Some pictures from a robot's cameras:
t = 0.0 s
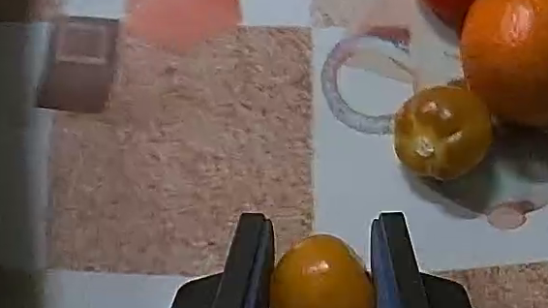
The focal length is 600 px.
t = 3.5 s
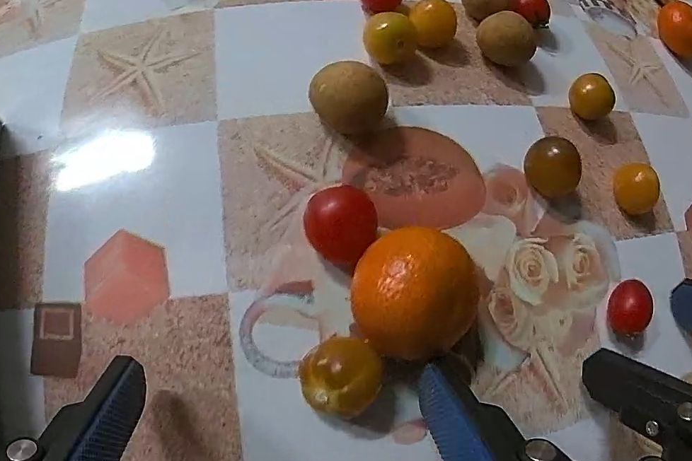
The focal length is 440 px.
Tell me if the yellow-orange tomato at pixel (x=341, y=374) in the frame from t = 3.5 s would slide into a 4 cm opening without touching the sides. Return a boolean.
True

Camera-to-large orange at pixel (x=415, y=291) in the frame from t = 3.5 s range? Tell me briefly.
Somewhere near 10.3 cm.

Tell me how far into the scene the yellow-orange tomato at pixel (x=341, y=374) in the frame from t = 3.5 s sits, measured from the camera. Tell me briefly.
Roughly 11.0 cm from the viewpoint.

